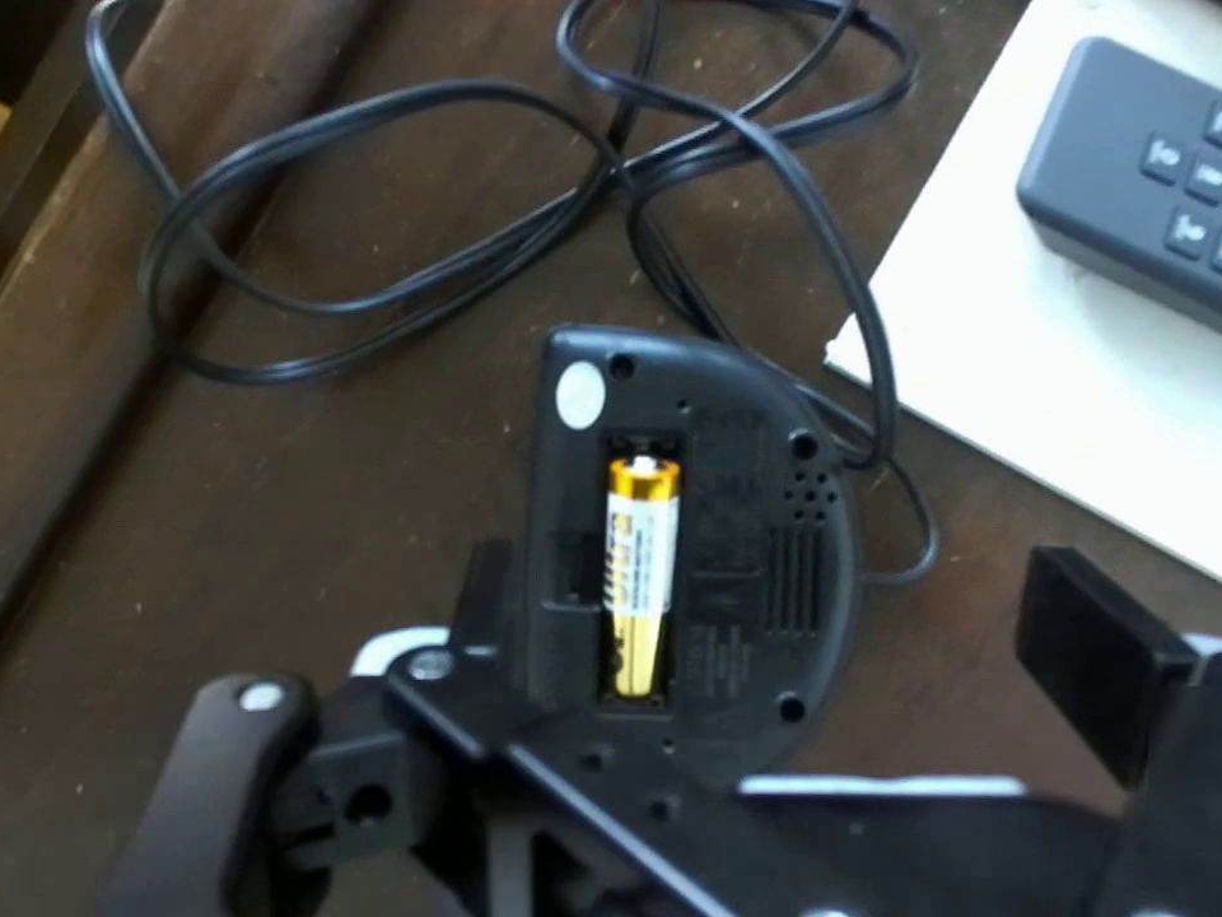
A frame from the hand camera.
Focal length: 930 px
(1) If someone looked at this image through the back of the sheet, on which side of the battery at (643,572) would they see the grey remote, left or right?
Solution: Left.
(2) Suppose someone rolled the grey remote directly at the battery at (643,572). Would it head toward the left or right of the photo?
Solution: Left.
(3) If a scanner read this picture from top to bottom, which of the grey remote or the battery at (643,572) would get scanned last?
Solution: The battery.
